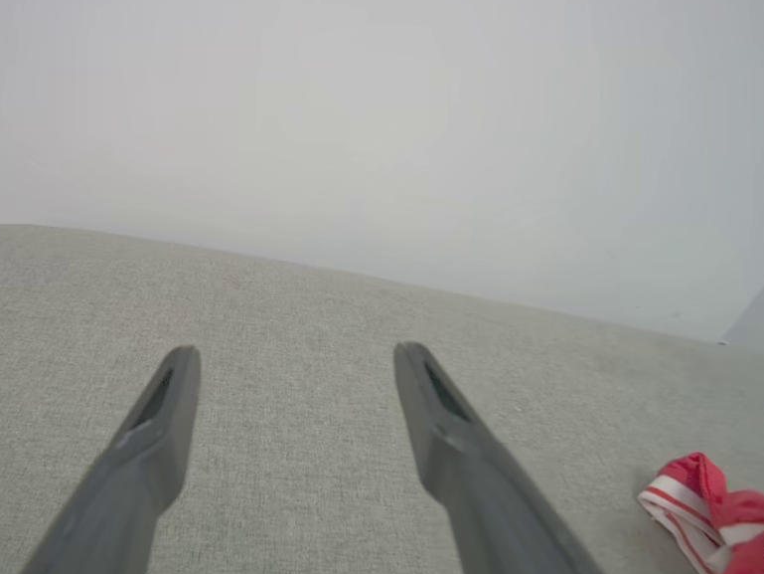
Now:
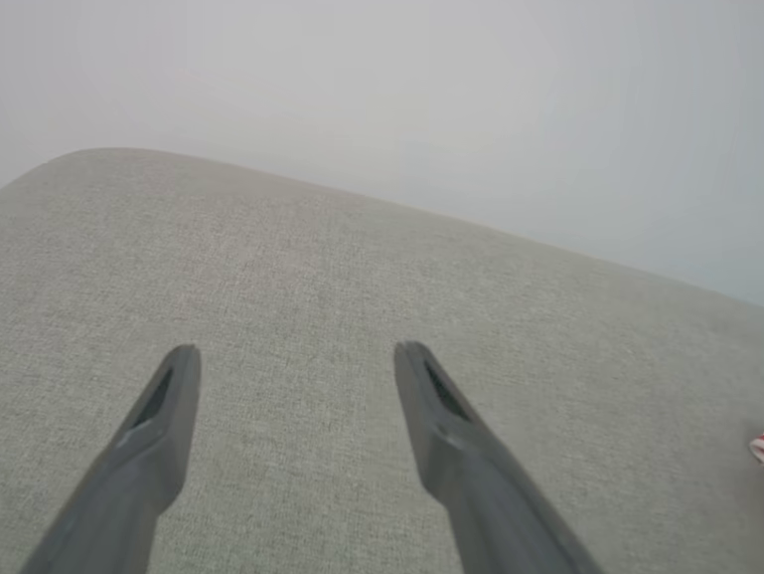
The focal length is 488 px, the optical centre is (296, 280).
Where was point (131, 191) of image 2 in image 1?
out of view
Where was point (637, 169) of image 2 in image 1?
[523, 207]
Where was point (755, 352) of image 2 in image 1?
[640, 389]
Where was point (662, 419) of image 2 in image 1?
[552, 482]
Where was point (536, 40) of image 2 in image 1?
[415, 93]
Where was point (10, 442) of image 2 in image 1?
out of view
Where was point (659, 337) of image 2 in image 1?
[548, 387]
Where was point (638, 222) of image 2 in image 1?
[531, 255]
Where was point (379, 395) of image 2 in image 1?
[257, 503]
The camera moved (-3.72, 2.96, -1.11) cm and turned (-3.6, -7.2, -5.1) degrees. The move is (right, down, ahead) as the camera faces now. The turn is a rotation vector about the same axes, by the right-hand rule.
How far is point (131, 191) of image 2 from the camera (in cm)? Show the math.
In image 1: out of view, so can't triangulate
Estimated depth ≈ 37.0 cm
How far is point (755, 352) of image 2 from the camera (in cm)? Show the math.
In image 1: (640, 389)
Lens distortion: too large to triangulate
Estimated depth ≈ 31.1 cm
